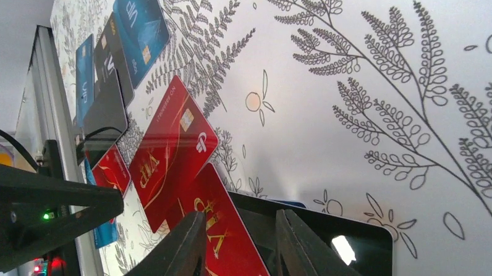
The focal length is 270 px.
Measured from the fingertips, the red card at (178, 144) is 7 cm away.
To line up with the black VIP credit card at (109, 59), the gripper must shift left.
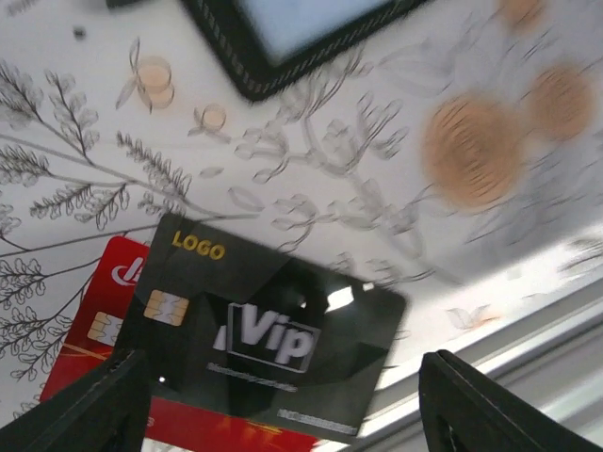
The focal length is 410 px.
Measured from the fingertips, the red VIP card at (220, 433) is 5 cm away.
